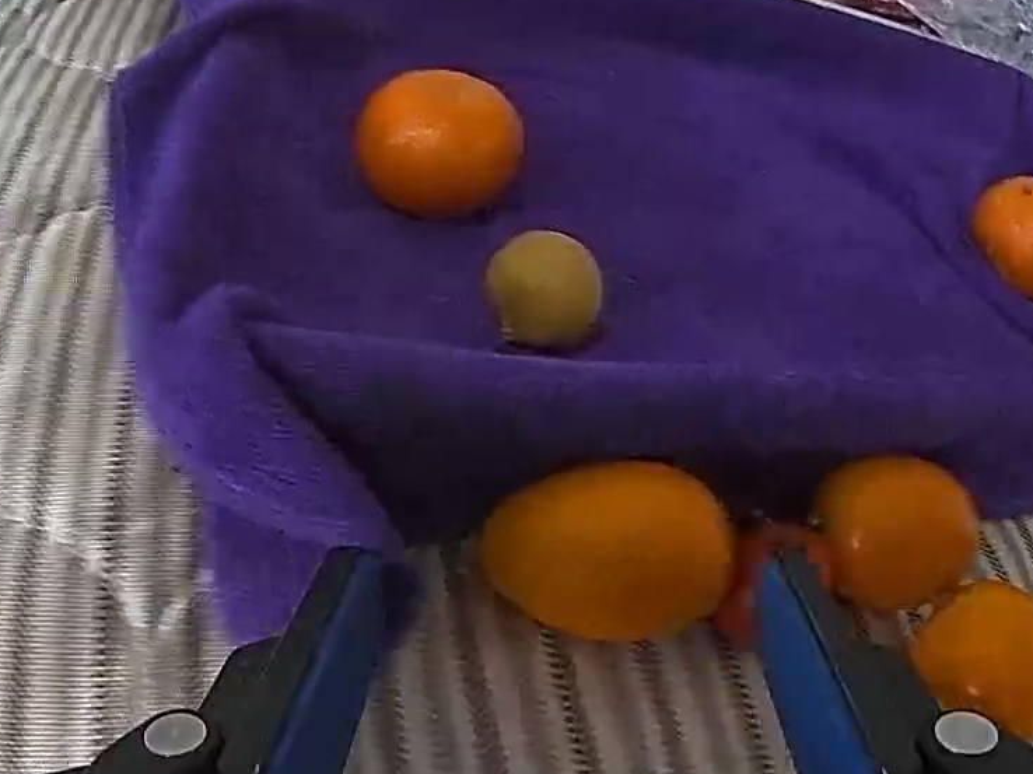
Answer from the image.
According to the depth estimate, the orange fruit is 134 millimetres from the camera.
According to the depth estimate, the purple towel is 244 millimetres from the camera.
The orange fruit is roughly 30 millimetres across.
